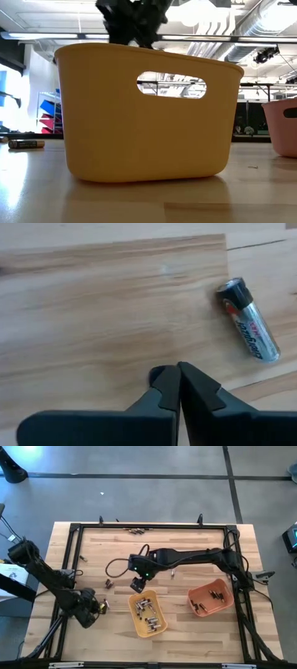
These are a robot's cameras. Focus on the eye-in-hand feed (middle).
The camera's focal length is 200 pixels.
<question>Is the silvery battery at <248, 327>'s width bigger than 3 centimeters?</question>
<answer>nope</answer>
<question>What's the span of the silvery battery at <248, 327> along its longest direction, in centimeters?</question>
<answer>5.1 centimeters</answer>
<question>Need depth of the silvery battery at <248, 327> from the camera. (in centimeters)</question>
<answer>10.5 centimeters</answer>
